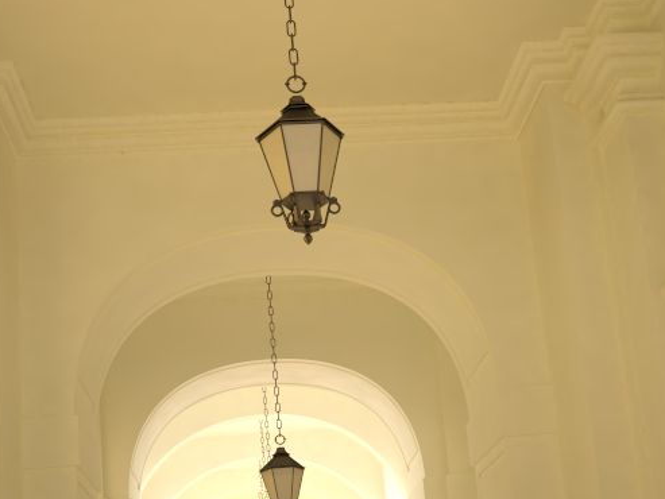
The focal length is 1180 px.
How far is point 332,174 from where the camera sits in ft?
22.2

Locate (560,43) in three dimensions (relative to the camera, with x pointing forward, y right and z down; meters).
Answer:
(9.86, 1.86, -1.65)

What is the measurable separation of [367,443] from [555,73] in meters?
10.9

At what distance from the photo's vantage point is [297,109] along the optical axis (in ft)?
22.3

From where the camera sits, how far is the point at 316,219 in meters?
6.58

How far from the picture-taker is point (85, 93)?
398 inches

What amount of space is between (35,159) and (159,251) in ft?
4.49

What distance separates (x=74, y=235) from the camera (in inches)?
406

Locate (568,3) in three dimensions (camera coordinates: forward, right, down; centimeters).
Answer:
(939, 182, -188)

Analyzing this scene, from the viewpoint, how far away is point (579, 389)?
9.26 m

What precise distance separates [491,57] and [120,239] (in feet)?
11.5

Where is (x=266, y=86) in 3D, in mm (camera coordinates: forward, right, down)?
(10240, -556, -1354)

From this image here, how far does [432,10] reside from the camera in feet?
30.6

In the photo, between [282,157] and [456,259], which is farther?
[456,259]

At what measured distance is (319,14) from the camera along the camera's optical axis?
30.4 feet

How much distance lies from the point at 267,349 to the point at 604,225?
6198 mm

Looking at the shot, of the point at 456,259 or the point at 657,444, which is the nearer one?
the point at 657,444

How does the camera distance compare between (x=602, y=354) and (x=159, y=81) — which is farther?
(x=159, y=81)

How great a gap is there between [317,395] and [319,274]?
844 centimetres

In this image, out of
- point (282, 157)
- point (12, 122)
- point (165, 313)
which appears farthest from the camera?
point (165, 313)

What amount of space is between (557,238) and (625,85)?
1.33 meters

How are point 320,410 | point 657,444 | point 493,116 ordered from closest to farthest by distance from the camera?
point 657,444 < point 493,116 < point 320,410

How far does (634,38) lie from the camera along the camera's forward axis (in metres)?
9.08
